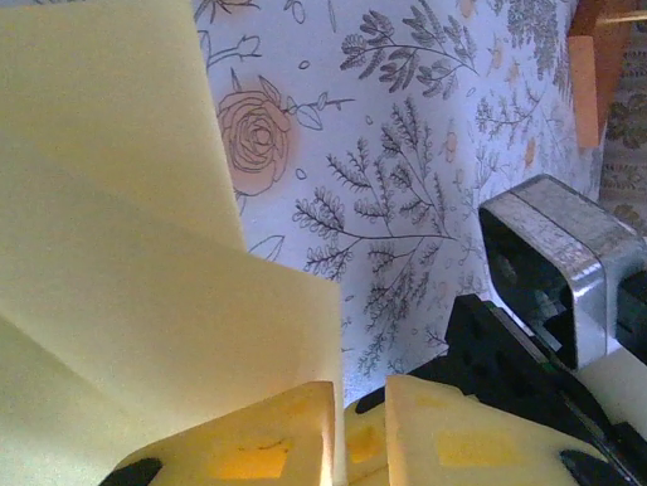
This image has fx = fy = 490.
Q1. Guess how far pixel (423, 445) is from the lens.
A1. 2.6in

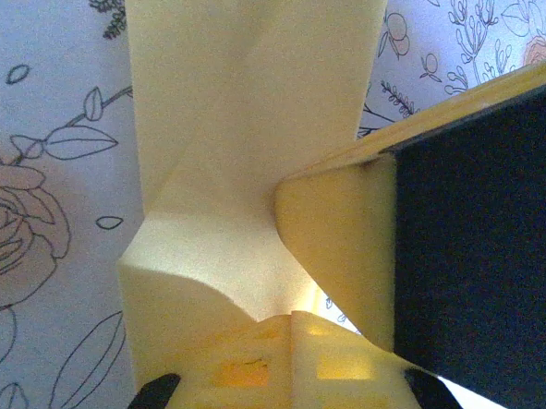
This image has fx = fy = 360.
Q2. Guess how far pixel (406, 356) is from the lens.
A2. 2.4in

